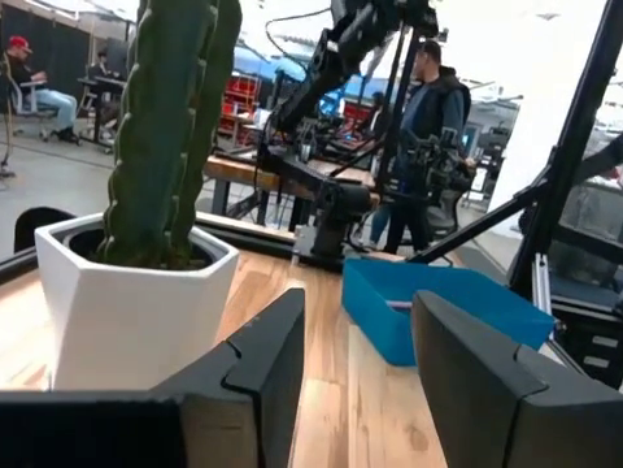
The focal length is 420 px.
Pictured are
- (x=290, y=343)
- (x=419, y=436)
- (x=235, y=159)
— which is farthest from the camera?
(x=235, y=159)

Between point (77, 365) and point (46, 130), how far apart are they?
5471 millimetres

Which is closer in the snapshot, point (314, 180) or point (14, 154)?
point (314, 180)

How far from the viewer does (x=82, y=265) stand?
26.2 cm

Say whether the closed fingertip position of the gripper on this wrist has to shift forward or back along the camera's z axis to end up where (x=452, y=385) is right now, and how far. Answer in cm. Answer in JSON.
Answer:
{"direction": "back", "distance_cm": 2.9}

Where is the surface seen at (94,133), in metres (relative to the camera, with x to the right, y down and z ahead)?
(-2.587, -1.199, 5.098)

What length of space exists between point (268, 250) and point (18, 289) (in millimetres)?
389

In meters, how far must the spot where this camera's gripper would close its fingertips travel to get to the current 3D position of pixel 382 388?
0.372

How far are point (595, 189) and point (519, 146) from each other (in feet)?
5.384

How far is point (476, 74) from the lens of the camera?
402.2cm

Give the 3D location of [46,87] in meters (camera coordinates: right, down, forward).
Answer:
(-2.848, -1.569, 4.604)

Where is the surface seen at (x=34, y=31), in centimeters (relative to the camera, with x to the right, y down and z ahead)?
(-281.9, -205.6, 437.1)

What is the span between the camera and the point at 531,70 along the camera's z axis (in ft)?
12.638

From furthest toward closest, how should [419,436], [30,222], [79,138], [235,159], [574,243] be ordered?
[79,138] > [235,159] > [574,243] > [30,222] > [419,436]

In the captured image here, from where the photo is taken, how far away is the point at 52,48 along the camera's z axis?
4.551 meters

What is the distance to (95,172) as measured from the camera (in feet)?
14.911

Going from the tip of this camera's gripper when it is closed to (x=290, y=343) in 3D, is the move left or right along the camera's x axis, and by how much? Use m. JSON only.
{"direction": "left", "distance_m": 0.018}

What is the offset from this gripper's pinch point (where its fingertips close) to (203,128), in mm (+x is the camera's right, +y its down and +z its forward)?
(-91, -95, 193)

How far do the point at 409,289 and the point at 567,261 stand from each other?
244.3 cm

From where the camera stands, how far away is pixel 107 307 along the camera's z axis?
274 millimetres

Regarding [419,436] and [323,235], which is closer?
[419,436]

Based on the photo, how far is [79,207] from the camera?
3402mm

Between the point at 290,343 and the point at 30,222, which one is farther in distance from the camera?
the point at 30,222

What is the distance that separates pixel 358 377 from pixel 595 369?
583mm

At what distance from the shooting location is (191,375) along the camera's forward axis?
0.064 m

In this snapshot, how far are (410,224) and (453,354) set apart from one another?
72.7cm

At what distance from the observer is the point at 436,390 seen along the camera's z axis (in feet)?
0.289
